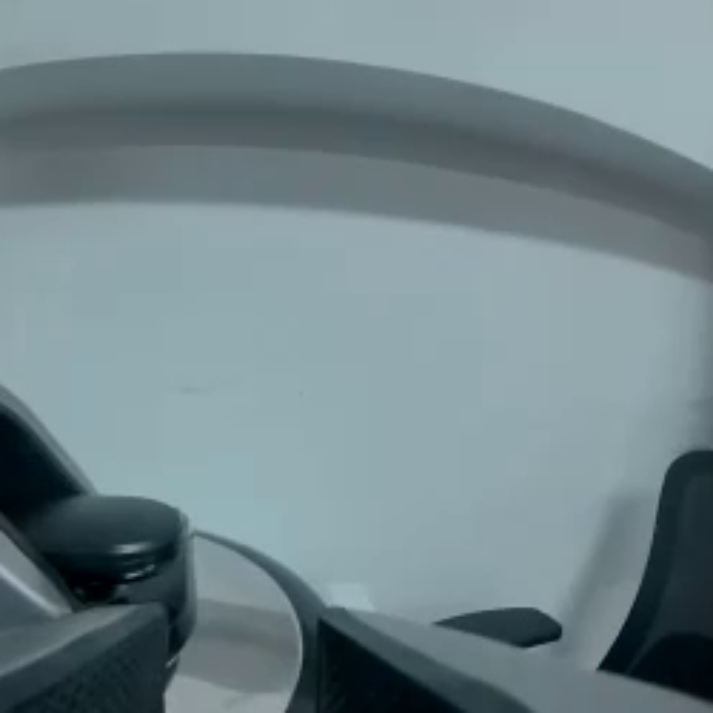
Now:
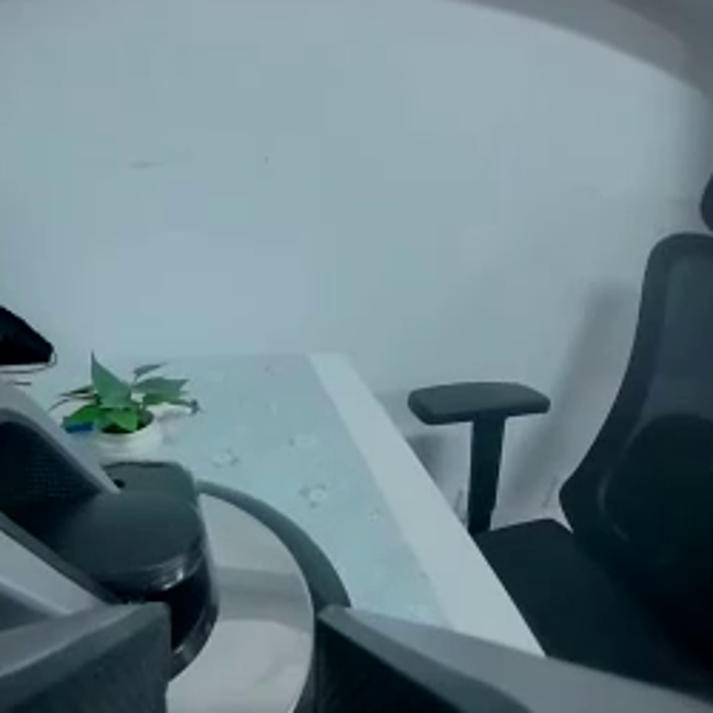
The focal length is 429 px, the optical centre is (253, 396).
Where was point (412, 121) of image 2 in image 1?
[440, 360]
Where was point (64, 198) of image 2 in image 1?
[104, 413]
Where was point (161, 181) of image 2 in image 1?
[198, 409]
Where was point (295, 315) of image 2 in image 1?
[316, 540]
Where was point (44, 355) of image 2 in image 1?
hidden
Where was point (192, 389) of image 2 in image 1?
hidden
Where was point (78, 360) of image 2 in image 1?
hidden
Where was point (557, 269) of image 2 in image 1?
[574, 488]
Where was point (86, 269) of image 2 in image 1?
[119, 482]
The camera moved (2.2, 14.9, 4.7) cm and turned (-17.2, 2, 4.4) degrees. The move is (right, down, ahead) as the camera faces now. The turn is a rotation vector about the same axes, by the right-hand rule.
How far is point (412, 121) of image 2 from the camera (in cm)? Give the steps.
Same point in image 1: (440, 360)
Lens distortion: too large to triangulate
Depth: about 57.4 cm
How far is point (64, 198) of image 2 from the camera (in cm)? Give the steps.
Same point in image 1: (104, 413)
Lens distortion: too large to triangulate
Depth: about 58.0 cm
